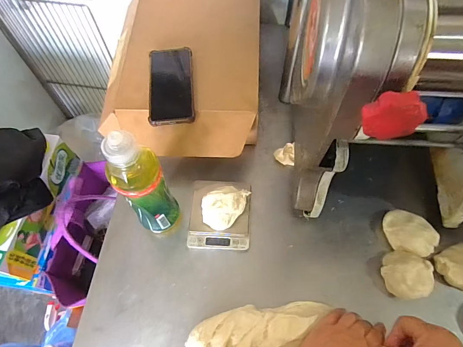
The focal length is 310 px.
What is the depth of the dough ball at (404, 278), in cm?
47.5
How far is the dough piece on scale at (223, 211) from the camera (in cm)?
52.1
